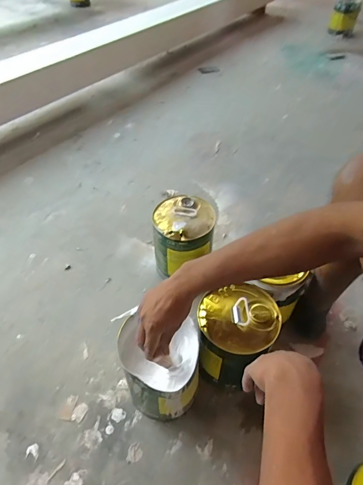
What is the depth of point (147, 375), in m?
0.639
